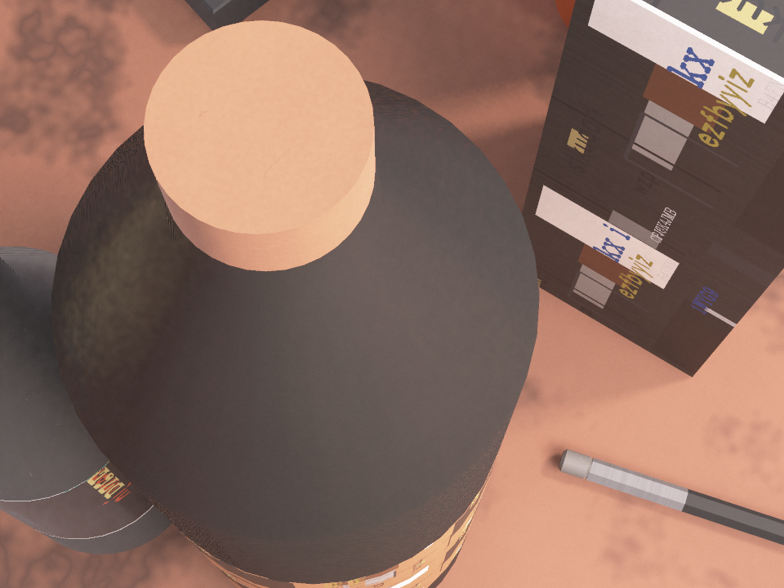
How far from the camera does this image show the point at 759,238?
37.9 centimetres

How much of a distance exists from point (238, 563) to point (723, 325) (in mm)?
190

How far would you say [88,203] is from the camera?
0.871 feet

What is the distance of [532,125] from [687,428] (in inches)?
4.69

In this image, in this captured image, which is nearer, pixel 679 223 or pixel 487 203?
pixel 487 203

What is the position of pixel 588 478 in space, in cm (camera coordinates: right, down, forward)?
(6.4, 6.0, 49.1)

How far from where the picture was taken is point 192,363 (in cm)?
23.1

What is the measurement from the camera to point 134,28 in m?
0.542

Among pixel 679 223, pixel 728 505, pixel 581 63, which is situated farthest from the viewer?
pixel 728 505

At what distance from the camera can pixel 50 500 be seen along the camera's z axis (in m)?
0.382

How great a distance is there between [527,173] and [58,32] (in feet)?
0.577

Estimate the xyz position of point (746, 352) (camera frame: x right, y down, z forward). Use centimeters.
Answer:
(12.0, 2.0, 50.8)

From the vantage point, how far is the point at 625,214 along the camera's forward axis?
415mm

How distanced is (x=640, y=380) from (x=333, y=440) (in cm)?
28.0

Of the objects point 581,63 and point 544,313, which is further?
point 544,313

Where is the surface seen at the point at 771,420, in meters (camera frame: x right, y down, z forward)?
(0.126, 0.042, 0.501)

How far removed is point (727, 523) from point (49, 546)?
0.722 feet

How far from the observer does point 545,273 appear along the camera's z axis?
497mm

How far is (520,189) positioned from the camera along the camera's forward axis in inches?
20.64

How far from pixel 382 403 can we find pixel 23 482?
0.484 feet

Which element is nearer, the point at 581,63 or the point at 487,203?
the point at 487,203

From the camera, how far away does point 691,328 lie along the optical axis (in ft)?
1.523

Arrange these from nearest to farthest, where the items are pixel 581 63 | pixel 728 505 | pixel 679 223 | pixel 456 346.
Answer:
1. pixel 456 346
2. pixel 581 63
3. pixel 679 223
4. pixel 728 505
